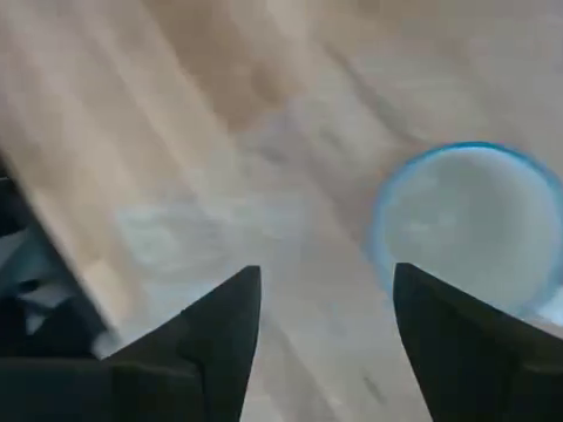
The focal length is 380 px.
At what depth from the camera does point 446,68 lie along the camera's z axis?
0.861 feet

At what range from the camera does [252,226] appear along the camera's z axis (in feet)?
1.026

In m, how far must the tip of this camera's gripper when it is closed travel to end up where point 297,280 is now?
0.202

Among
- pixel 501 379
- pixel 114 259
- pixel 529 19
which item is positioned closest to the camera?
pixel 501 379

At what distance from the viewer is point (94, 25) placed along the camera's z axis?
0.332m

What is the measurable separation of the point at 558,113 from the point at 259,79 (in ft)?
0.693

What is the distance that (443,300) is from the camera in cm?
7.9

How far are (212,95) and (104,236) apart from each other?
163mm

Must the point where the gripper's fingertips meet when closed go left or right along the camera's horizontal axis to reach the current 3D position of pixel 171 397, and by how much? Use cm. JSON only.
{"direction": "left", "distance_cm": 2.6}

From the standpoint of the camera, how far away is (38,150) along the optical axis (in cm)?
36.0

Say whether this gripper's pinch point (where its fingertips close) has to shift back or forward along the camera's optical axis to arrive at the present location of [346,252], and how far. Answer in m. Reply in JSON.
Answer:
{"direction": "forward", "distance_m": 0.185}

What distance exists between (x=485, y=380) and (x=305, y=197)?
23.9cm

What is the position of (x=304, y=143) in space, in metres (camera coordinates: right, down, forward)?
(0.018, -0.052, 0.295)

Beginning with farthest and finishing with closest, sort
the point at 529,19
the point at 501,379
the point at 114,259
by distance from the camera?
the point at 114,259 > the point at 529,19 > the point at 501,379

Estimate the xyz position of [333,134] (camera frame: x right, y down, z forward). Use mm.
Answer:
(40, -58, 288)

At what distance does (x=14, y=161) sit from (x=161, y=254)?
0.176 meters

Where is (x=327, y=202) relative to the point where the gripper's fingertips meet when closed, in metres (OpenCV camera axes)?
(0.023, -0.026, 0.186)

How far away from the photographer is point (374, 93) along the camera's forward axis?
0.909 feet

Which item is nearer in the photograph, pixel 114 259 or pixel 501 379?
pixel 501 379

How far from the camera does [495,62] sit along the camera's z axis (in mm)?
254

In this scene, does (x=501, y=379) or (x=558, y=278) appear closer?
(x=501, y=379)

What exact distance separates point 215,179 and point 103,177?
4.28 inches

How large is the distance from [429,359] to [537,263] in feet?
0.749

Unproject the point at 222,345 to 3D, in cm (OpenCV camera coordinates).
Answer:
(-1.0, 2.3, 6.5)

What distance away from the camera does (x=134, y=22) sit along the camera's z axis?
32.2 cm

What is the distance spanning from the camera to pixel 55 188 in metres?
0.359
